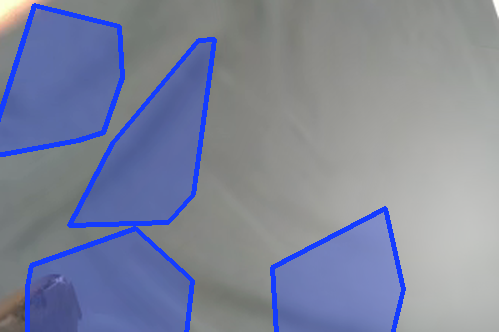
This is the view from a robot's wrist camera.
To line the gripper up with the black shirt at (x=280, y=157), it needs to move 14 mm left.
